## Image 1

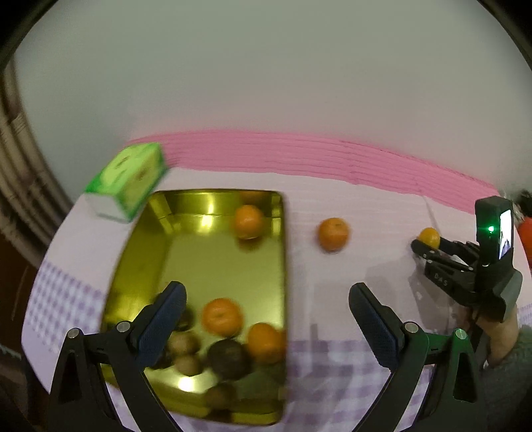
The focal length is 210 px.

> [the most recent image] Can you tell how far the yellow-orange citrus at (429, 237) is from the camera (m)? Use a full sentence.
The scene depth at the yellow-orange citrus at (429, 237) is 0.216 meters.
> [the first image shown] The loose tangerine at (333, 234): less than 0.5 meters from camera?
yes
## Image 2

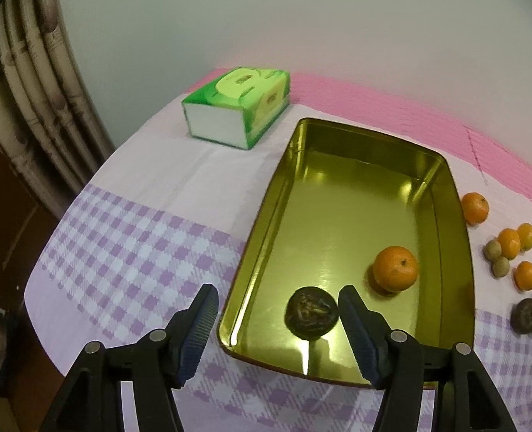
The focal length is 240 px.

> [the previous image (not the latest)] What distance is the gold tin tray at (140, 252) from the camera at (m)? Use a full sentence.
The gold tin tray at (140, 252) is at a depth of 0.209 meters.
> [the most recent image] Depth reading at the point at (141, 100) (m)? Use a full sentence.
Seen from the camera, the point at (141, 100) lies at a depth of 0.632 meters.
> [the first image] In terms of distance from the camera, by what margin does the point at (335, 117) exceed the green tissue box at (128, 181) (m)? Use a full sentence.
With the green tissue box at (128, 181) set to zero depth, the point at (335, 117) sits at 0.121 meters.
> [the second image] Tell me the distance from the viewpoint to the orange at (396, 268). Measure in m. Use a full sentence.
The depth of the orange at (396, 268) is 0.156 meters.
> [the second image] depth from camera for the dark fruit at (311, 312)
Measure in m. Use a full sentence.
Looking through the camera, the dark fruit at (311, 312) is about 0.148 meters away.
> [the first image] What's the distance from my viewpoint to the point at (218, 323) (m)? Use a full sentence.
The z-distance from the camera to the point at (218, 323) is 0.160 meters.
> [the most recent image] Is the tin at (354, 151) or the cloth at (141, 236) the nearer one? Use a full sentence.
Looking at the tin at (354, 151) and the cloth at (141, 236), what sits nearer the lens is the cloth.
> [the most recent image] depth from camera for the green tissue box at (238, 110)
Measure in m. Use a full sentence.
Relative to the camera, the green tissue box at (238, 110) sits at a depth of 0.243 meters.
